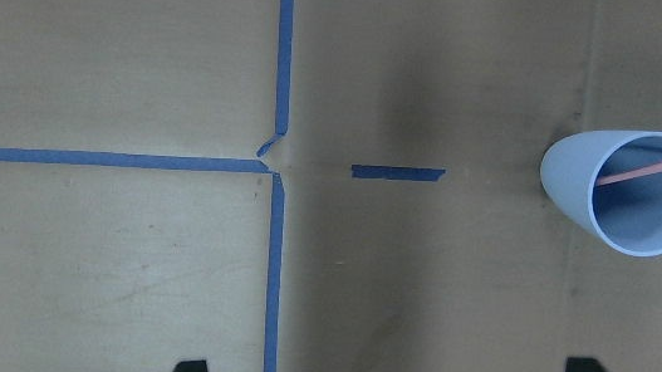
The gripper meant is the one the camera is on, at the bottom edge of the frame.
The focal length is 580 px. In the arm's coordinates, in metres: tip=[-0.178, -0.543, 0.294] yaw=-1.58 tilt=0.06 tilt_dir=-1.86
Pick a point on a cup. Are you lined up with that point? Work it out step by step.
Cup: at (647, 215)
Where the gripper would land: (339, 183)
Gap right in the picture ≈ 0.212 m
Gap up in the picture ≈ -0.018 m
Picture right, in the arm's axes = (cos(yaw), sin(yaw)) = (cos(-1.58), sin(-1.58)) = (-0.009, -1.000)
Picture up, in the arm's axes = (-sin(yaw), cos(yaw)) = (1.000, -0.009)
Move = gap right · picture right + gap up · picture up = 0.212 · (-0.009, -1.000) + (-0.018) · (1.000, -0.009) = (-0.020, -0.212) m
Target = tip + move = (-0.178, -0.543) + (-0.020, -0.212) = (-0.198, -0.755) m
Length of the move = √((-0.020)² + (-0.212)²) = 0.213 m
Lined up (within 0.02 m)? 0.213 ≥ 0.02, so no
